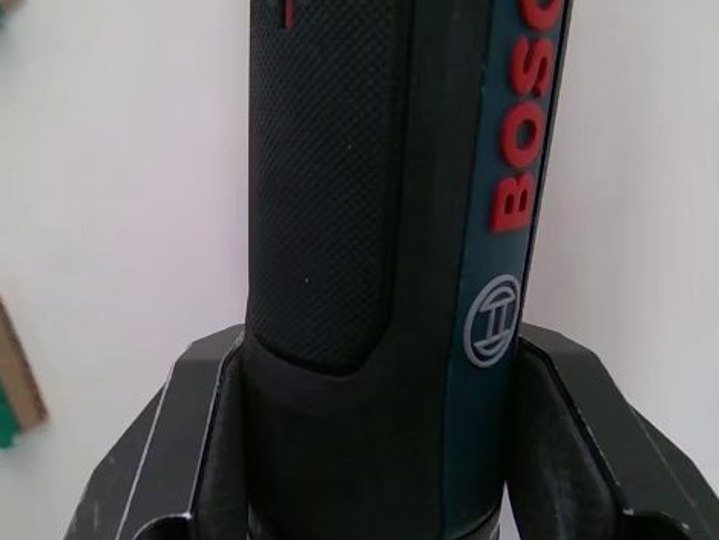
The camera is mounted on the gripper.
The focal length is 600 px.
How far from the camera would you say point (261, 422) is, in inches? 3.0 in or so.
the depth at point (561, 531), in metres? Its depth is about 0.069 m.
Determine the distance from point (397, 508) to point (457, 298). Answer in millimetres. Around 27 mm, point to point.
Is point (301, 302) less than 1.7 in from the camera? no
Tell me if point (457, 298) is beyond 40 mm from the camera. yes
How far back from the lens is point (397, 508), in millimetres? Approximately 72 mm.
